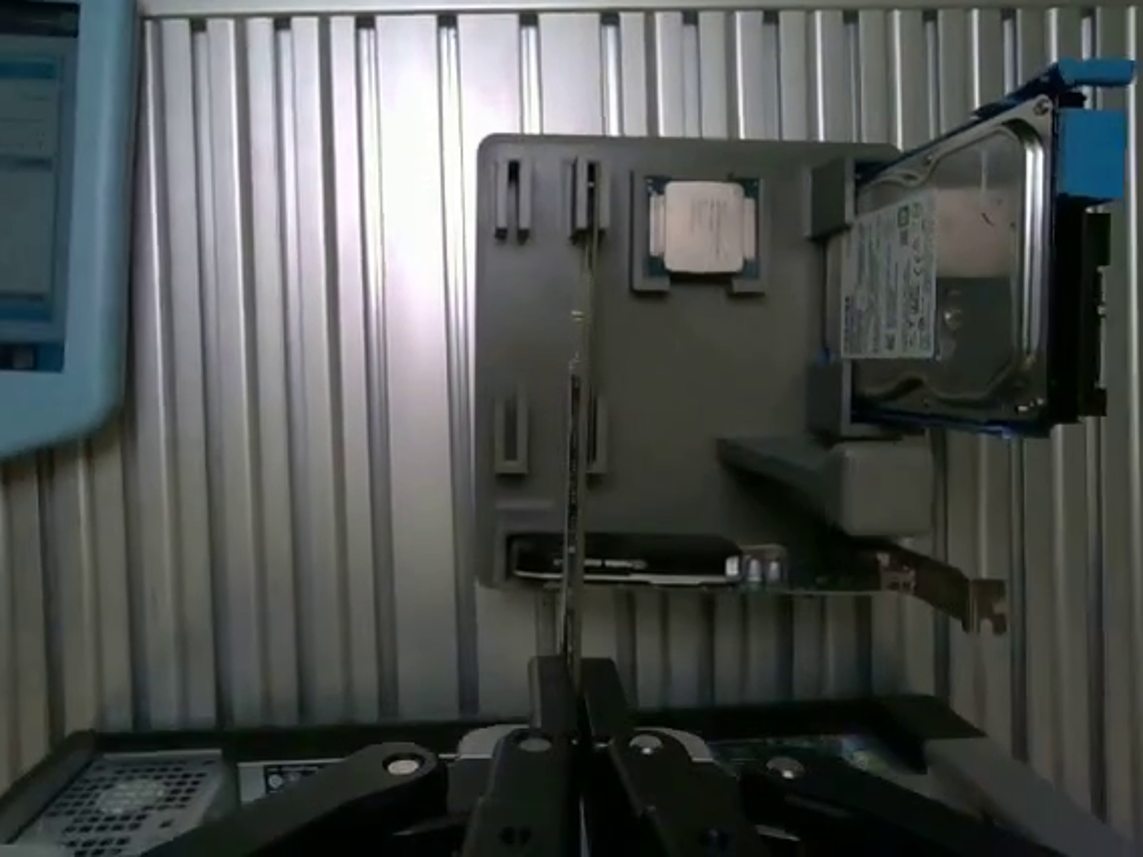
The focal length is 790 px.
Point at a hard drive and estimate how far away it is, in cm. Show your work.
Position in the image: (964, 268)
Edge pixels: (959, 425), (984, 114)
Size in the image = √((984 − 959)² + (425 − 114)²) = 312 px
Physical size ≈ 10.6 cm
Depth = focal length × physical size / size in the image = 790 × 10.6 / 312 = 26.8 cm
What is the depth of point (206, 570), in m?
0.38
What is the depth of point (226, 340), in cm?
38.1
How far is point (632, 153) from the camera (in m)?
0.38
